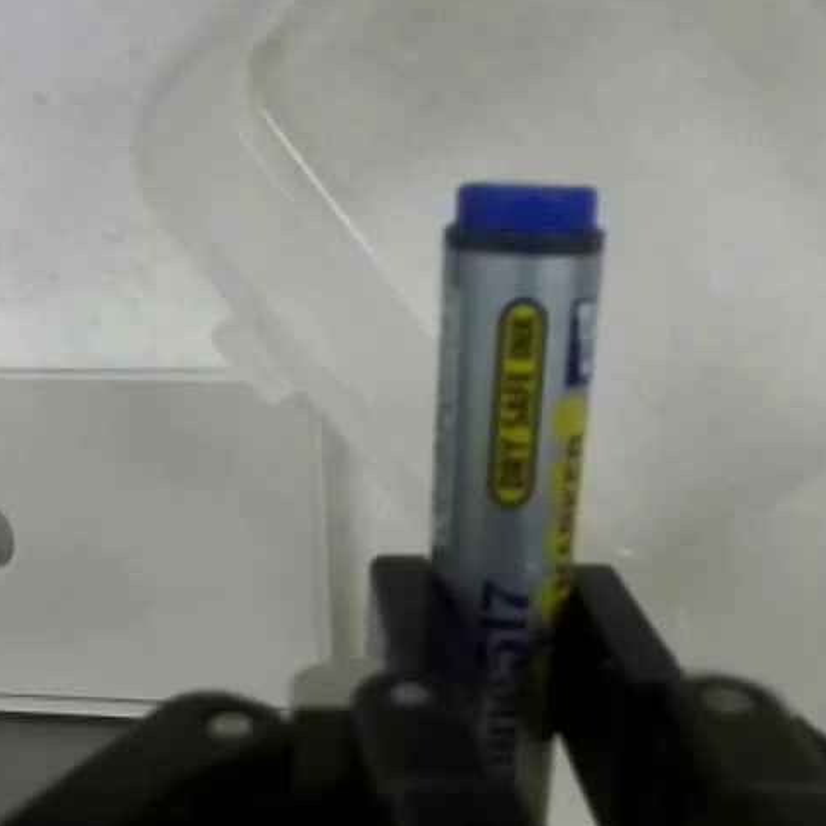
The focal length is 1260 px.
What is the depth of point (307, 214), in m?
0.289
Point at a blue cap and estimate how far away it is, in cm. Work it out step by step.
Position in the image: (499, 209)
Edge pixels: (456, 208), (596, 208)
Size in the image = 596 - 456 = 140 px
Actual size ~ 1.6 cm
Distance from the camera = focal length * actual size / size in the image = 1260 * 1.6 / 140 = 14.4 cm
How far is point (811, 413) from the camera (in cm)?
29.5
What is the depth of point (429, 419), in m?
0.309
